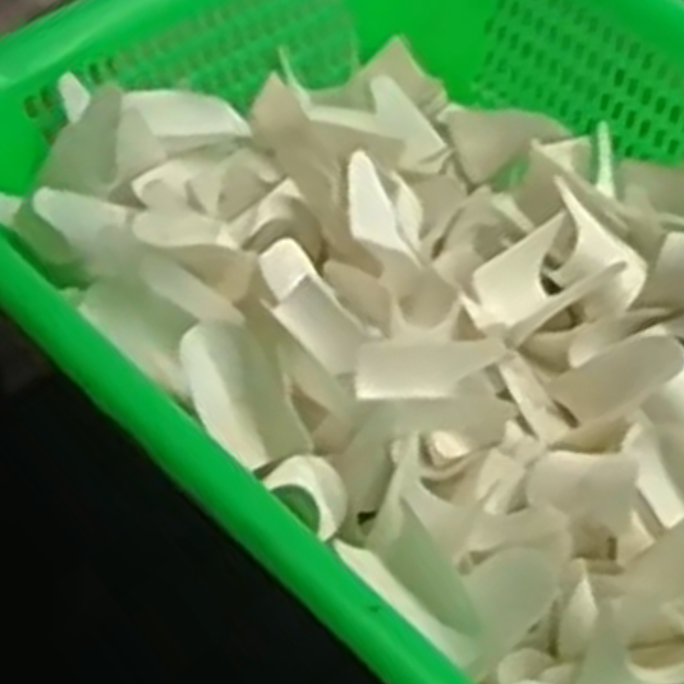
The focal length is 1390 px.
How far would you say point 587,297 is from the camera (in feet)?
1.830

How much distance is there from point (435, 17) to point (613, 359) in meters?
0.200

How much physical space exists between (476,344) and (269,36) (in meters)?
0.191

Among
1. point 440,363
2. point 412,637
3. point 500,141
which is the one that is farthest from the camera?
point 500,141

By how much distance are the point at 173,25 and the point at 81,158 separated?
0.093m

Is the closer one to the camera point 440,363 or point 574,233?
point 440,363

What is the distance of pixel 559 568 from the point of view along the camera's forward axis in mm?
460

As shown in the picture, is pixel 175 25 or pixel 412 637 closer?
pixel 412 637

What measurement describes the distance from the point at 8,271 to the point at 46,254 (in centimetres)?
6.5

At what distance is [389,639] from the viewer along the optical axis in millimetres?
390

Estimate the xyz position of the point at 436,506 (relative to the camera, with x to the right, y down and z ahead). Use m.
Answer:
(0.032, 0.056, 0.470)

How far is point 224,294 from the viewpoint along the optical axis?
0.523 meters

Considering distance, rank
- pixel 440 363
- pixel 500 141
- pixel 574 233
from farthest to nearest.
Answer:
pixel 500 141 → pixel 574 233 → pixel 440 363

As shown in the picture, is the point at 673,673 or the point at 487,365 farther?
the point at 487,365

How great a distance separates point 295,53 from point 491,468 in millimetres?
242

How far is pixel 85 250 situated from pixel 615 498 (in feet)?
0.711

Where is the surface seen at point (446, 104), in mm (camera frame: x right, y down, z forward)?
(49, -108, 651)

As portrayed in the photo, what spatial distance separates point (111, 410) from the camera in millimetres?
449

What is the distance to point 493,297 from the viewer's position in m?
0.551

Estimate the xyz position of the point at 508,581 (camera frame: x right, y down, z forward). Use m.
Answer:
(0.053, 0.077, 0.441)

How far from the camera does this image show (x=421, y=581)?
44.6cm

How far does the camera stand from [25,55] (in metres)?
0.557

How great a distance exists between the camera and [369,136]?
606mm
